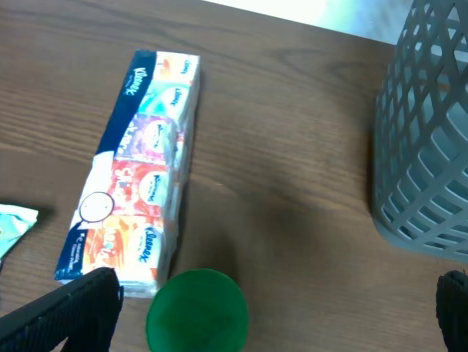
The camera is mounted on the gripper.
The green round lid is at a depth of twenty-one centimetres.
